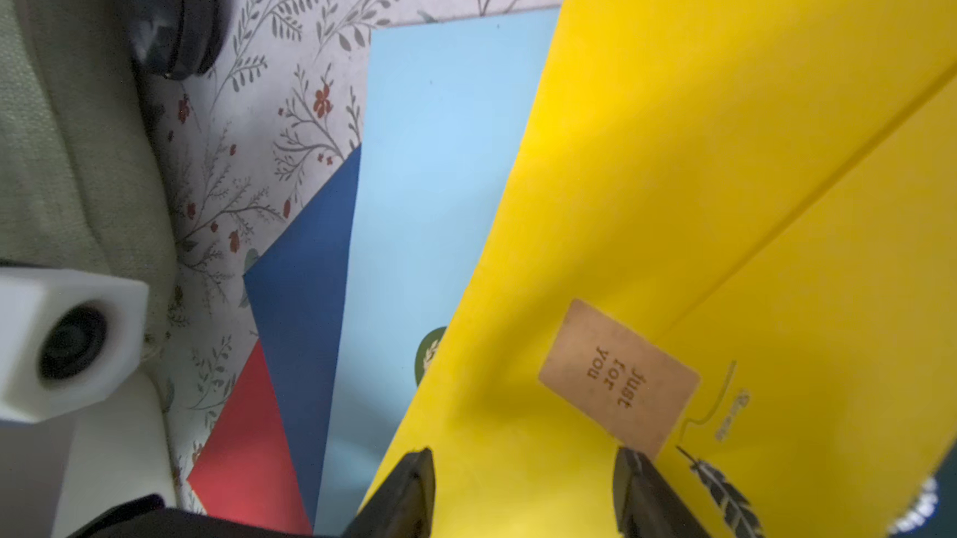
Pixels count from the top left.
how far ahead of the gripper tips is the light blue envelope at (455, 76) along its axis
0.080 m

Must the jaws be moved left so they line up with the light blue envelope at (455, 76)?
Yes

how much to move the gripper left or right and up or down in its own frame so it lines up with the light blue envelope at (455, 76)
Left by 0.025 m, up by 0.085 m

